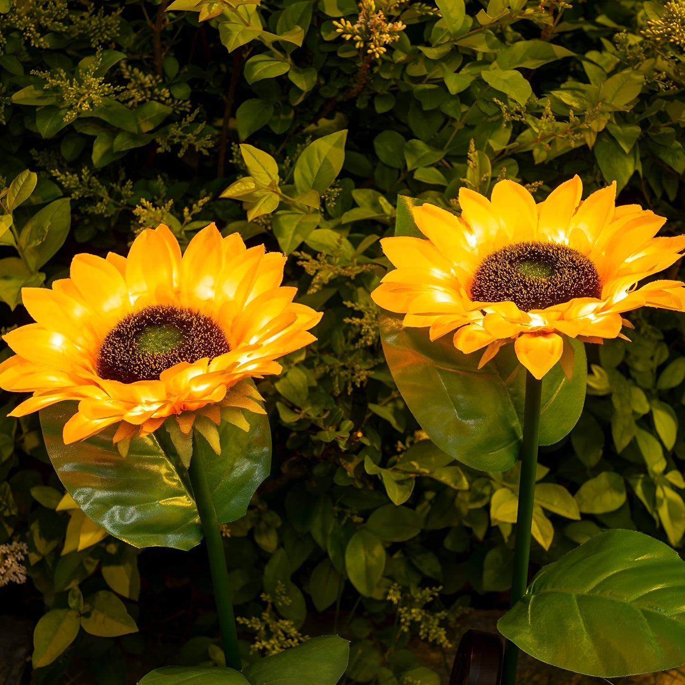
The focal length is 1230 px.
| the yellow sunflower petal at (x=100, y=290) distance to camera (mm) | 606 |
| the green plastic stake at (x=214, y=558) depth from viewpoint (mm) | 617 |
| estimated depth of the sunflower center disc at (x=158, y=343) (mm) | 583 |
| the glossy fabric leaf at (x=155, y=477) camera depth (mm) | 639 |
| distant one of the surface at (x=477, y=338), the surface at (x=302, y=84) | surface at (x=302, y=84) |
